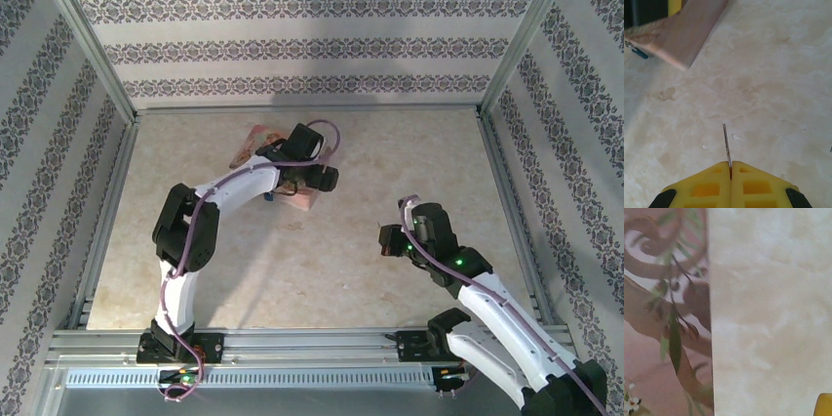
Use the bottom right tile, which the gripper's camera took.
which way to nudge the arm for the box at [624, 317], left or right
Left, as far as I can tell.
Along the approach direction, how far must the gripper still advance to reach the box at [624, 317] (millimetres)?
Close to 24 mm.
